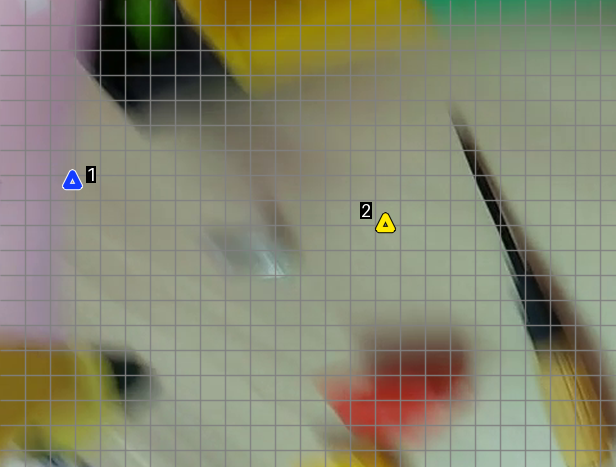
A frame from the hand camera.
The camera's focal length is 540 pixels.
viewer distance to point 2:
10.3 in
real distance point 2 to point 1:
16.0 in
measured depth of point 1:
21.2 in
